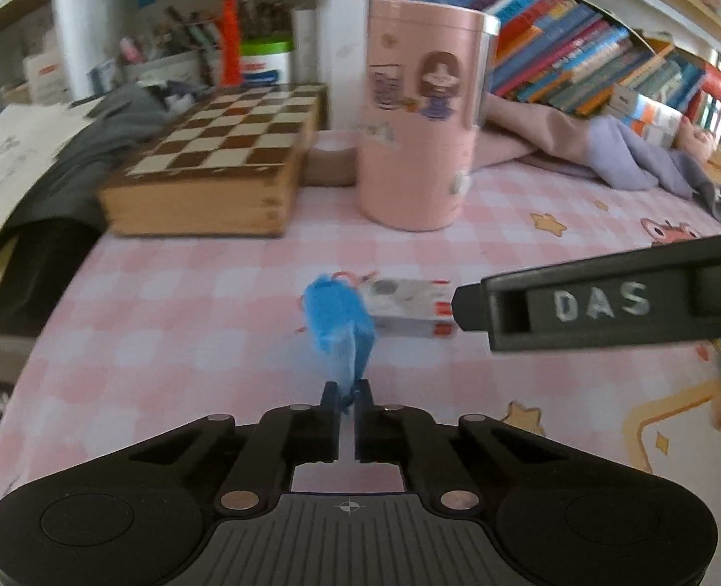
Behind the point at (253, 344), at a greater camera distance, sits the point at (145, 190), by 3.5 cm.
